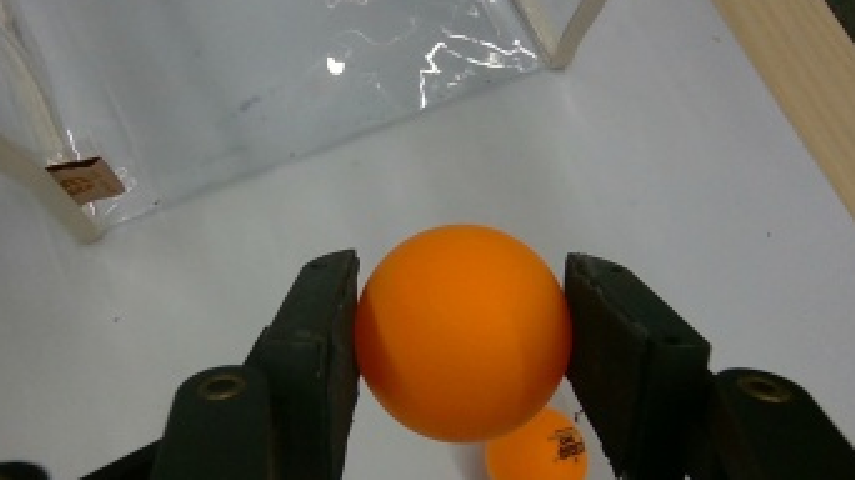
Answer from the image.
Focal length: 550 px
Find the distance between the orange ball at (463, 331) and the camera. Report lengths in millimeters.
80 mm.

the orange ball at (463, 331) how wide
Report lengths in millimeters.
35 mm.

